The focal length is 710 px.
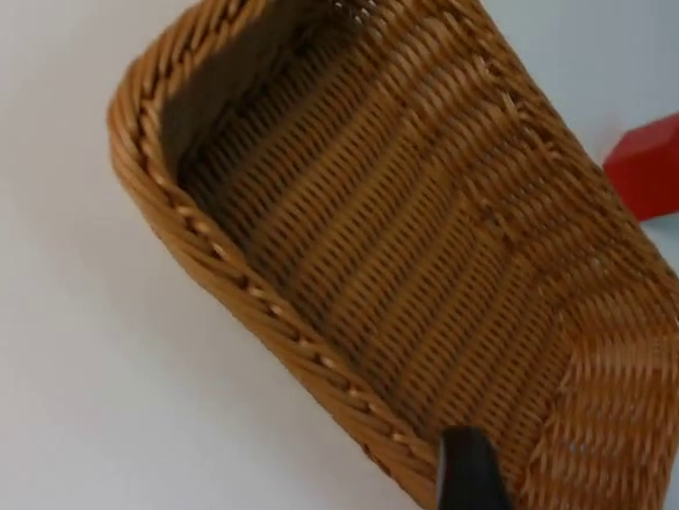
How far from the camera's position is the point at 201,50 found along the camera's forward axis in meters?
0.248

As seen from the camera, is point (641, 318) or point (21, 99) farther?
point (641, 318)

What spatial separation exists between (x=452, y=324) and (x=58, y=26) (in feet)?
0.741

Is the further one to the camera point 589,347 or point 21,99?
point 589,347

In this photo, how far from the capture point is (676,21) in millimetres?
643

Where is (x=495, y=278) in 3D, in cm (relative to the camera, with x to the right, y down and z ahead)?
(8.6, 1.3, 39.4)

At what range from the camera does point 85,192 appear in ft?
0.925

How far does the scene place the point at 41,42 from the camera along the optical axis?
0.286 meters

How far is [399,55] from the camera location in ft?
1.191

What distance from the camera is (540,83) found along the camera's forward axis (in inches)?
19.39

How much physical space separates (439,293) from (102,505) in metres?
0.187

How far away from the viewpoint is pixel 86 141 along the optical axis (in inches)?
11.30

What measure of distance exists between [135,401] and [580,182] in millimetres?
237

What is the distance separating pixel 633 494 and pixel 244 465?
180mm

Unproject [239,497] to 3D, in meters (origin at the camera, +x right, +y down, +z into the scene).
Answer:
(-0.041, 0.099, 0.290)

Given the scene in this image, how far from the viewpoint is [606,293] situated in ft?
1.310

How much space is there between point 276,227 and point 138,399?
0.093 meters

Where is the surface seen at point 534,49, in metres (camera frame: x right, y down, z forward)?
(0.135, -0.142, 0.498)

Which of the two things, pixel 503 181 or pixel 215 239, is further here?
pixel 503 181

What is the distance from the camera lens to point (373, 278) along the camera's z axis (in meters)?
0.342

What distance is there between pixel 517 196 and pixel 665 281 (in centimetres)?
9.0
